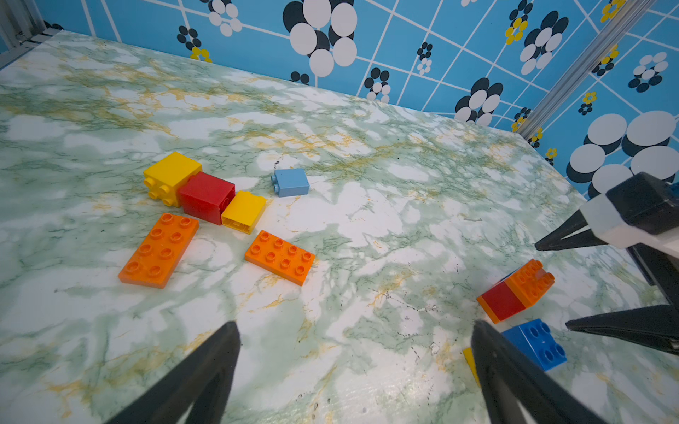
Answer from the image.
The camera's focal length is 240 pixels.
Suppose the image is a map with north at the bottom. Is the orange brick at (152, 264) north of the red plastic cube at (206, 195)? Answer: yes
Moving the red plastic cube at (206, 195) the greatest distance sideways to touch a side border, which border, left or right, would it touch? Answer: right
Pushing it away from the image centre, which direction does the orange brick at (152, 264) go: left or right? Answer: left
